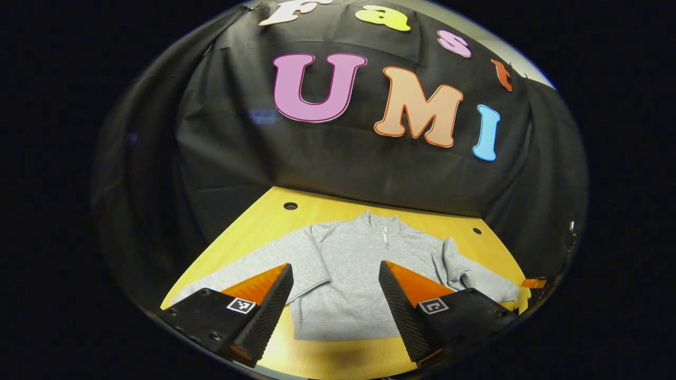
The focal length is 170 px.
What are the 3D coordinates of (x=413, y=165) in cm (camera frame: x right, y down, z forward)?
(28.0, -11.4, 57.7)

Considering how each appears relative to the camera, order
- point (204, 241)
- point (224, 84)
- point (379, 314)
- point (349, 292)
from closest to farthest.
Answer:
point (379, 314) < point (349, 292) < point (224, 84) < point (204, 241)

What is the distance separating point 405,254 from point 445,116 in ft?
1.794

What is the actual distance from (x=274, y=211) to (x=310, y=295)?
0.375 meters

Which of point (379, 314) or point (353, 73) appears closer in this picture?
point (379, 314)

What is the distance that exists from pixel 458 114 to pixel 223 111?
35.24 inches

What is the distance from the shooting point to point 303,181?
67.7 cm

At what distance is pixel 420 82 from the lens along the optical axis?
0.406 m

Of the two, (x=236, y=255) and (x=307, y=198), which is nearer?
(x=236, y=255)

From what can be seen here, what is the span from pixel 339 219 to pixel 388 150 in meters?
0.326

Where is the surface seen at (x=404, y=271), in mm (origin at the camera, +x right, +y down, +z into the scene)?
(55, 73, 117)

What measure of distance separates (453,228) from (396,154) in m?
0.431

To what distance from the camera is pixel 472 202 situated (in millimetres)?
605

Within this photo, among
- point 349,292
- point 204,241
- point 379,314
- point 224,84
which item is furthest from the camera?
point 204,241

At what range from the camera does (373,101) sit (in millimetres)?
472

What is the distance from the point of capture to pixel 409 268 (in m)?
0.390

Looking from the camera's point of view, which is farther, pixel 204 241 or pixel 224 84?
pixel 204 241

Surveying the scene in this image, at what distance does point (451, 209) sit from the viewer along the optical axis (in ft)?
2.093

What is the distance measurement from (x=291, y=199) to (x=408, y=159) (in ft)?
1.589

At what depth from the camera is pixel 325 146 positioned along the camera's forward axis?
0.583m

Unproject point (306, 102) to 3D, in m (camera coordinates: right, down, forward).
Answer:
(-0.109, -0.353, 0.494)

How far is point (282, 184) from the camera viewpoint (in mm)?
697

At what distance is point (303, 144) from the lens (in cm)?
58.7
